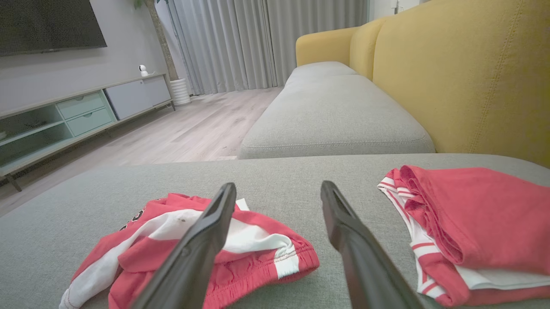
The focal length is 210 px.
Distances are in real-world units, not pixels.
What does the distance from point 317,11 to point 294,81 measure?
224.2cm

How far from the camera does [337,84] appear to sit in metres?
1.077

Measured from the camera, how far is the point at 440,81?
563 mm

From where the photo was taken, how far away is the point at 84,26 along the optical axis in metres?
1.979

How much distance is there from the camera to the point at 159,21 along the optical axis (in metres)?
2.794

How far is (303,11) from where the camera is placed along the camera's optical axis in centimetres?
297.6

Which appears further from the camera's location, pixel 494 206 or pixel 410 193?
pixel 410 193

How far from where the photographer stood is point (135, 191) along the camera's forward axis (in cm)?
38.9

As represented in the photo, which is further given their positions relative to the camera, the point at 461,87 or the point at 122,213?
the point at 461,87

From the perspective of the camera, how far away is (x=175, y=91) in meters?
3.031

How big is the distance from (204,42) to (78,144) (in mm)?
2438

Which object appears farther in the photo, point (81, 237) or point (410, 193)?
point (81, 237)

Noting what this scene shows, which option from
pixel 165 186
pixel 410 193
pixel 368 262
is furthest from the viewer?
pixel 165 186

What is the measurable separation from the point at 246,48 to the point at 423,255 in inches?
151.00

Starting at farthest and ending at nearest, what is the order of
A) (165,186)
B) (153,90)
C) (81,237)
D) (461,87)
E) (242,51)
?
(242,51) > (153,90) > (461,87) > (165,186) > (81,237)

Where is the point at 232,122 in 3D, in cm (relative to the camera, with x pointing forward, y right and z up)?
(206.5, -42.0, 48.3)

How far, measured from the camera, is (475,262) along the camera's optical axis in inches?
6.30

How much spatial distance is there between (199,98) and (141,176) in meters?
3.472

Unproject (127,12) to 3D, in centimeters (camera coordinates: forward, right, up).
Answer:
(254.5, -185.4, 200.4)

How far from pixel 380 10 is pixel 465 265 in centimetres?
288.7

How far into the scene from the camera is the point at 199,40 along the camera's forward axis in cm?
344.2

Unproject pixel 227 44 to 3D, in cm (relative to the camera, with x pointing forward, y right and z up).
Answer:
(339.7, -76.6, 206.5)

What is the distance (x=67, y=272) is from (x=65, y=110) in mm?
2110
